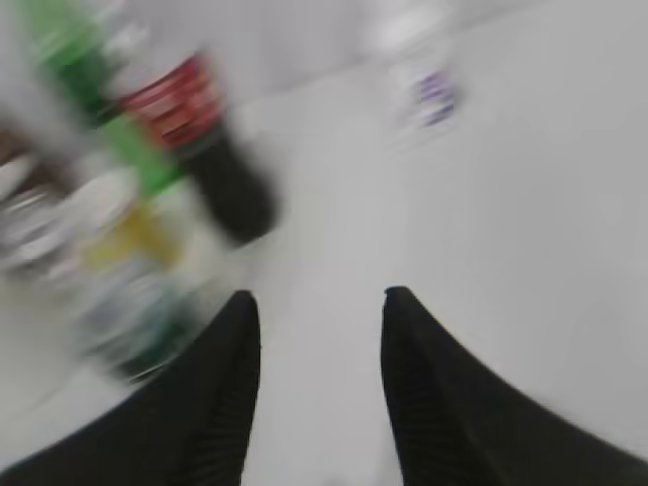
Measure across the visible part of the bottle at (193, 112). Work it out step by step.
Physical size ≈ 5.3 cm
Endpoints: (152, 139), (222, 94)
Apparent size = √((222 - 152)² + (139 - 94)²) = 83 px
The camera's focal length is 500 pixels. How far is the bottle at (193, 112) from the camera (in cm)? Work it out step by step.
Distance from the camera = focal length · physical size / apparent size = 500 · 5.3 / 83 = 31.9 cm
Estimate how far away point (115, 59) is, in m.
0.30
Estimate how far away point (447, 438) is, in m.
0.07
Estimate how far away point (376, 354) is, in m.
0.27
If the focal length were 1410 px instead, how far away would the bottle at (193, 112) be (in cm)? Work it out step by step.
Distance from the camera = focal length · physical size / apparent size = 1410 · 5.3 / 83 = 90.0 cm
